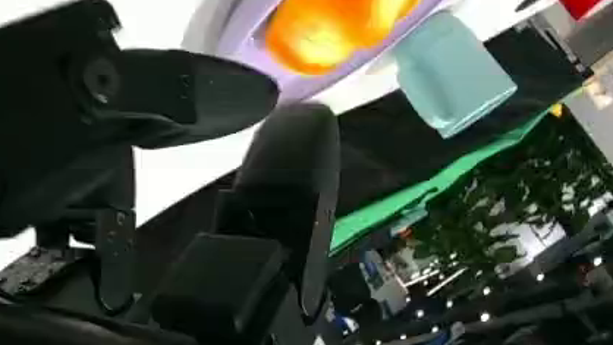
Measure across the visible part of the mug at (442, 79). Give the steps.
Physical size ≈ 8.1 cm
Opposite edges: (411, 104), (483, 46)
Size in pixels = √((483 - 411)² + (104 - 46)²) = 92 px
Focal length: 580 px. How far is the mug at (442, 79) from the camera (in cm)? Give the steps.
Distance = focal length · physical size / size in pixels = 580 · 8.1 / 92 = 51.1 cm
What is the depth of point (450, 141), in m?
1.044
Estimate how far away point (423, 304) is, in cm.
512.8
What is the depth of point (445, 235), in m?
4.671
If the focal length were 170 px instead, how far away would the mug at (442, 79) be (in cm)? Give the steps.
Distance = focal length · physical size / size in pixels = 170 · 8.1 / 92 = 15.0 cm
